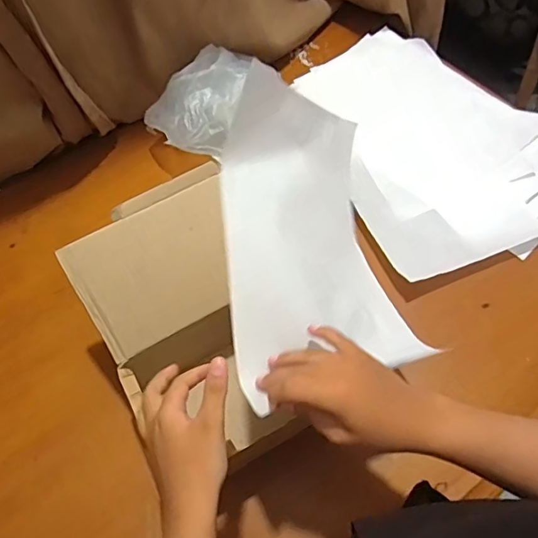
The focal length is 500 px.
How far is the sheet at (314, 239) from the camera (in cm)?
50.9
